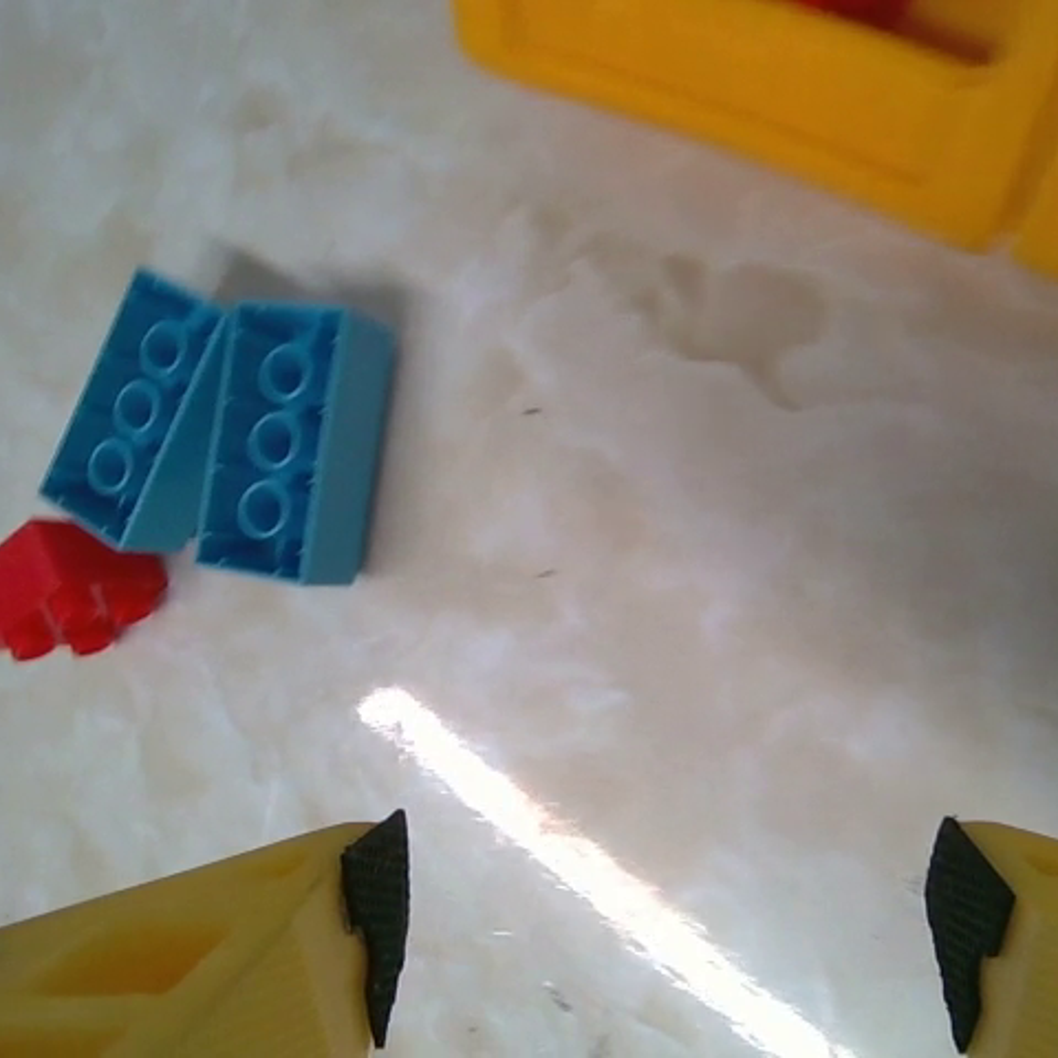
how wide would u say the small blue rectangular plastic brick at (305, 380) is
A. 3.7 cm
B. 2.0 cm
A
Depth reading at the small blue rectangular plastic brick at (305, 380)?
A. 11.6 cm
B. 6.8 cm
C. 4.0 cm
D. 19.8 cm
D
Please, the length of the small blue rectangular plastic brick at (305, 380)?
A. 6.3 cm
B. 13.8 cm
A
